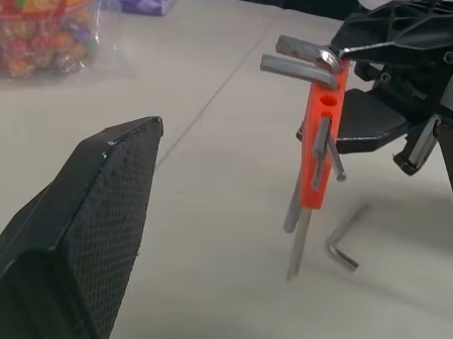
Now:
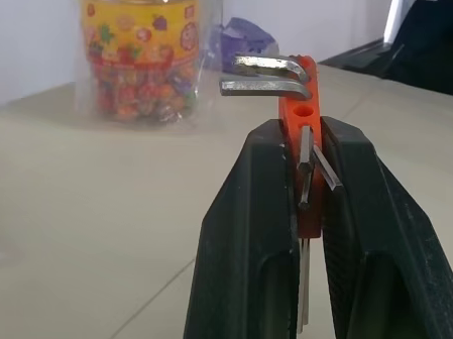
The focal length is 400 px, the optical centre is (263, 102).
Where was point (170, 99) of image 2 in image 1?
[68, 48]
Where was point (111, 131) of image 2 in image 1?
[6, 89]
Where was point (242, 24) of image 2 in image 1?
out of view
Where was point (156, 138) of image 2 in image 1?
[60, 91]
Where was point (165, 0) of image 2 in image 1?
out of view
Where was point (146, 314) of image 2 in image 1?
hidden
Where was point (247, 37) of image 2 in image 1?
out of view
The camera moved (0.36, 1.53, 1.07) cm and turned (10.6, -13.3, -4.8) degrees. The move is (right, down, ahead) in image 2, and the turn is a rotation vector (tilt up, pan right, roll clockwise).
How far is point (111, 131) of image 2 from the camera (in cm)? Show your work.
In image 1: (6, 89)
Lens distortion: too large to triangulate
Estimated depth ≈ 44.9 cm
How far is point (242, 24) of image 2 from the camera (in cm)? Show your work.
In image 1: out of view, so can't triangulate
Estimated depth ≈ 70.8 cm
